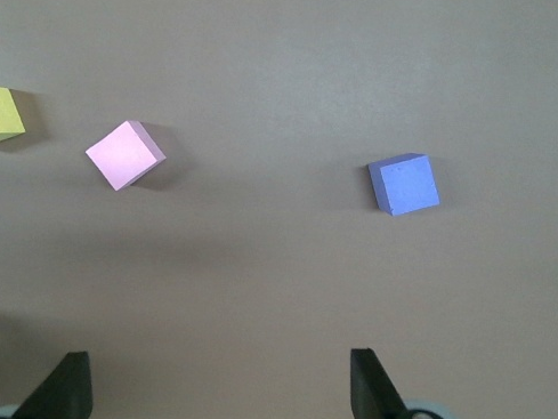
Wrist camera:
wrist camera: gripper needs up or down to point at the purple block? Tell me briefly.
The answer is up.
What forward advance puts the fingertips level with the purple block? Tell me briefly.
36.1 cm from the fingertips.
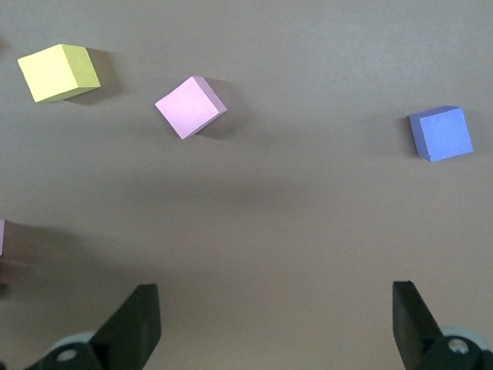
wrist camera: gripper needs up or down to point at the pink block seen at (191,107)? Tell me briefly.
The answer is up.
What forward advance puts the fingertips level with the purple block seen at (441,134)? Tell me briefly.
36.1 cm from the fingertips.
